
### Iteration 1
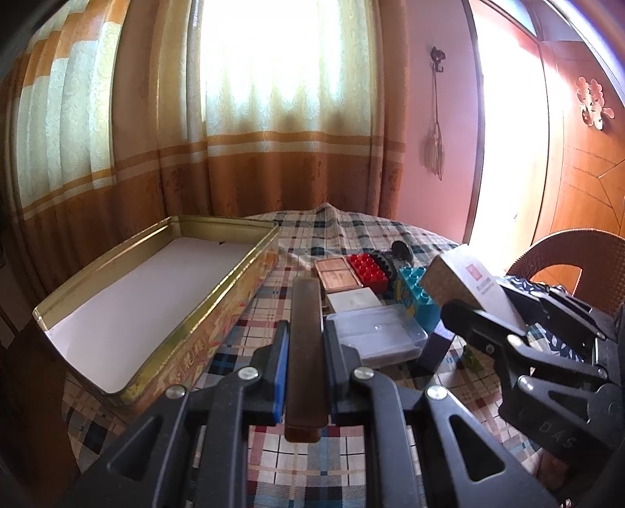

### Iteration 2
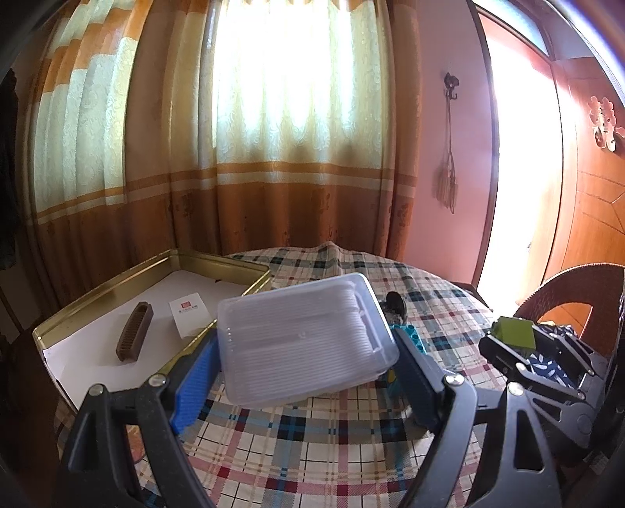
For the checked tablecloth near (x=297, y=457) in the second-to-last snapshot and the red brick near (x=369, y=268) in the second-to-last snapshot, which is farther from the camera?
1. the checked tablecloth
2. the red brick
2.
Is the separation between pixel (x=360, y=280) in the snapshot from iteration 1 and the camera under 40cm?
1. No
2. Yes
2.
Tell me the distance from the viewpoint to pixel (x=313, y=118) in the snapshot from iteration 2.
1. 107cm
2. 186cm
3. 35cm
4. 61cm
4.
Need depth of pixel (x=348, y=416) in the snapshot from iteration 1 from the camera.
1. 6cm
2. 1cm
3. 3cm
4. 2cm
1.
